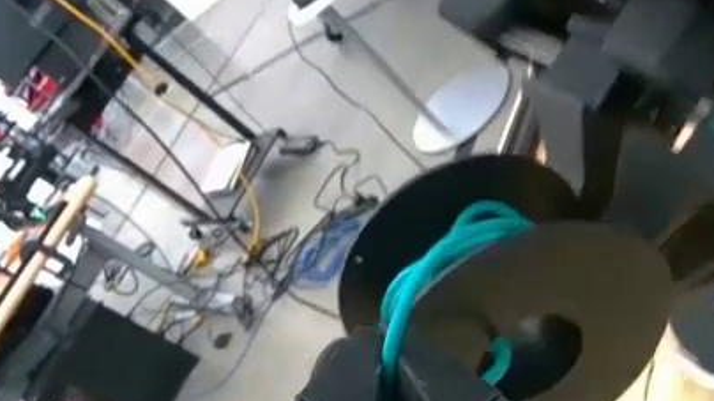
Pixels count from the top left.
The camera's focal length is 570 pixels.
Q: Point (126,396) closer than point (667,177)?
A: No
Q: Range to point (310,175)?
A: Approx. 8.5 ft
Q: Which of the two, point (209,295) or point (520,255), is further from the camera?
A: Point (209,295)
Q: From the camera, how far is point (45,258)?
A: Approx. 6.3 ft
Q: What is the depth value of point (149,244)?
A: Approx. 9.1 ft
